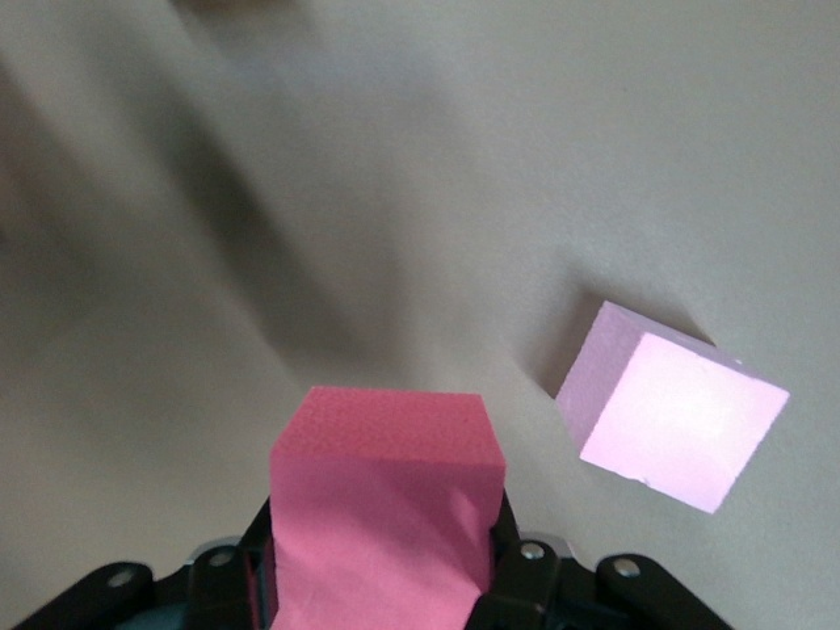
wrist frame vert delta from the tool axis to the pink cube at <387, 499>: up: 2 centimetres
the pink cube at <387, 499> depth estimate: 12 centimetres
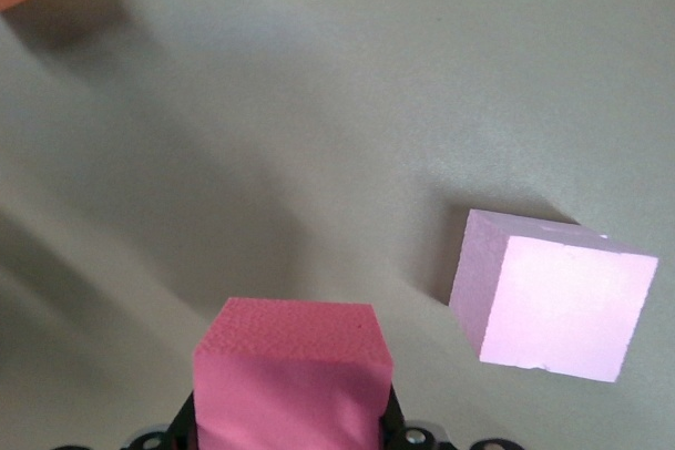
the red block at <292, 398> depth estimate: 12 centimetres
